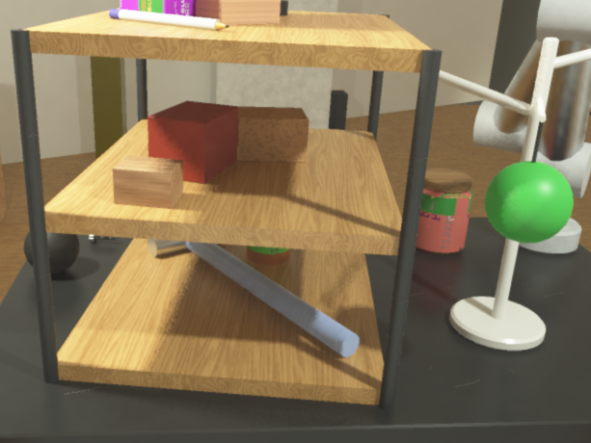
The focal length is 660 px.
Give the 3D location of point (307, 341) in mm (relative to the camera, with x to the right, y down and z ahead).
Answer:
(12, 122, 672)

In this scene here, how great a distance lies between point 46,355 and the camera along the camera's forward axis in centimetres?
59.3

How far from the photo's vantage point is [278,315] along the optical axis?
0.717m

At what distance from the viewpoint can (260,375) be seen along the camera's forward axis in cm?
61.1

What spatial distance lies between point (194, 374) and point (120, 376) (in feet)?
0.227

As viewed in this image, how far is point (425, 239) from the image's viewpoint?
93.4 cm

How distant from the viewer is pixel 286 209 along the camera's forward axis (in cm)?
59.4

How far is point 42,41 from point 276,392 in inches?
14.26

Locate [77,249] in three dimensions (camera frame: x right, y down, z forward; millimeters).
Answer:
(-270, 35, 805)

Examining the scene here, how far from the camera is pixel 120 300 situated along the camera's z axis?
724 mm

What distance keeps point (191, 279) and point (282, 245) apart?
0.261m

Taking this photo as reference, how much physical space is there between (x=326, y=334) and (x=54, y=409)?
0.858 feet

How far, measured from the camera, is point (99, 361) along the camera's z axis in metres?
0.614

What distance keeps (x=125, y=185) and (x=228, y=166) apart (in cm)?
15.2

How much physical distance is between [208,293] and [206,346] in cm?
11.2

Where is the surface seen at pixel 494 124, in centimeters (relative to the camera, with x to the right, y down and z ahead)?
(31.8, -15.5, 107.4)

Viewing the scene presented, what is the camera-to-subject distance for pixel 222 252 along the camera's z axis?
800 millimetres

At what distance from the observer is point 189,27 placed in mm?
566
